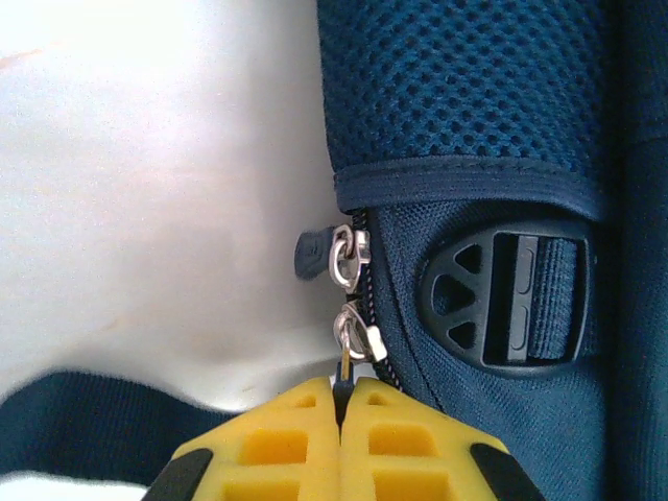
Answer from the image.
Operator: Is the buckle seen at column 485, row 271 less than 60 millimeters wide? Yes or no?
Robot: yes
Operator: In the picture, would the strap seen at column 77, row 425 be moved right or left to get to the buckle seen at column 485, row 271?
Robot: right
Operator: Using the strap seen at column 77, row 425 as the origin, is the buckle seen at column 485, row 271 up or down along the image's vertical axis?
Robot: up
